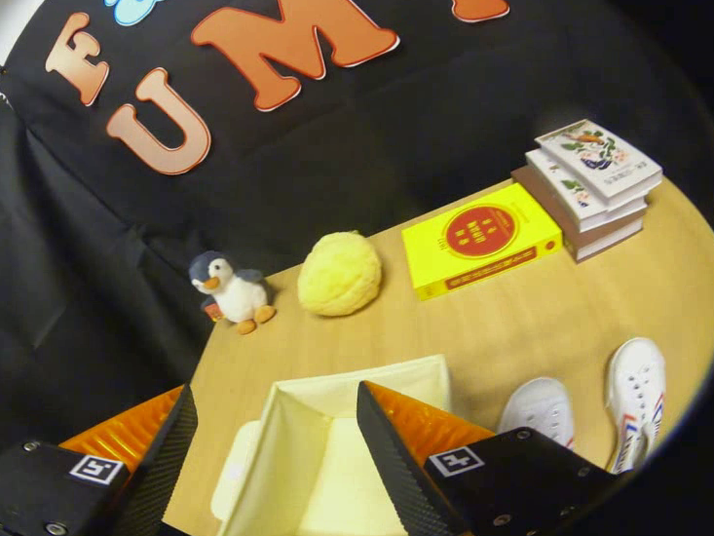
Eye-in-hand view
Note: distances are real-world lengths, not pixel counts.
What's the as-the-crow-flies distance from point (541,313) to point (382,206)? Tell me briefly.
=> As the crow flies, point (541,313) to point (382,206) is 49.5 centimeters.
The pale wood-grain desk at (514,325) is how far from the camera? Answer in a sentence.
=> The pale wood-grain desk at (514,325) has a depth from the camera of 41.4 centimeters.
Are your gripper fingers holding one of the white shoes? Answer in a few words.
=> No, they aren't.
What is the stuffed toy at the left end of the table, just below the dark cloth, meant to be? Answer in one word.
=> Penguin
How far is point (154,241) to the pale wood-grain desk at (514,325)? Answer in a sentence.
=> Point (154,241) and the pale wood-grain desk at (514,325) sit about 102.4 centimeters from each other.
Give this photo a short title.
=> Toys, books and shoes on a table
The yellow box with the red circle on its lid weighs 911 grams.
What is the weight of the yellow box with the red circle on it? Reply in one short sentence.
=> The yellow box weighs 911 grams.
